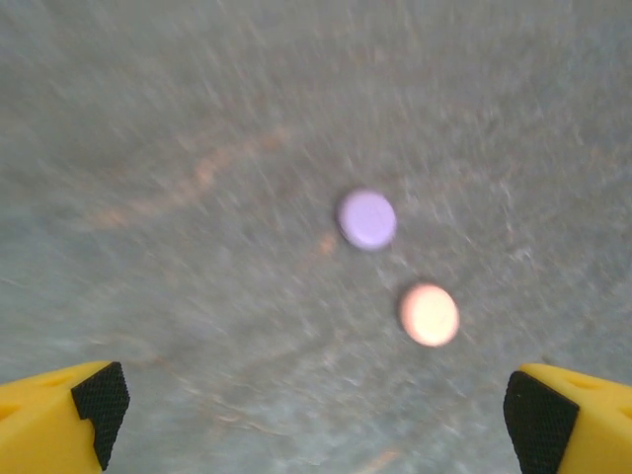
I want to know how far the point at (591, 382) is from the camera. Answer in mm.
76 millimetres
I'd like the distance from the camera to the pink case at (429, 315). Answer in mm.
314 millimetres
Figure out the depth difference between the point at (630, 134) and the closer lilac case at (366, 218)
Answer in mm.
168 millimetres
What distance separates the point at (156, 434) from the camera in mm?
252 millimetres
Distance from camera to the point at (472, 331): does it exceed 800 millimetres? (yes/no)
no
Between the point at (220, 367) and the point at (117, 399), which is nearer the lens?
the point at (117, 399)
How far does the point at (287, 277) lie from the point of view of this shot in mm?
304 millimetres
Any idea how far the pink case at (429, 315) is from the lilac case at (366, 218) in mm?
93 millimetres
